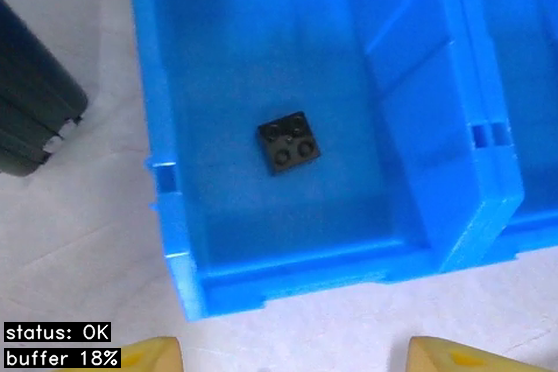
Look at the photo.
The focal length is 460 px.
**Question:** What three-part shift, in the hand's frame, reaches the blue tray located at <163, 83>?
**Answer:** 5.3 centimetres left, 2.8 centimetres up, 12.3 centimetres forward

